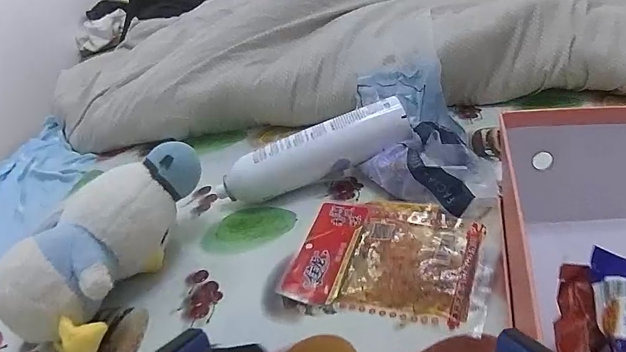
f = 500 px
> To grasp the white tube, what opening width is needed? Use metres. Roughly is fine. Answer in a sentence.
Width-wise, the white tube comes in at 0.06 m.
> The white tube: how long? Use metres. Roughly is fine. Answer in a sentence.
End to end, the white tube spans about 0.22 m.
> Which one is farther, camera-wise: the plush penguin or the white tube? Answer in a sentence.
Of the plush penguin and the white tube, the camera is farther from the white tube.
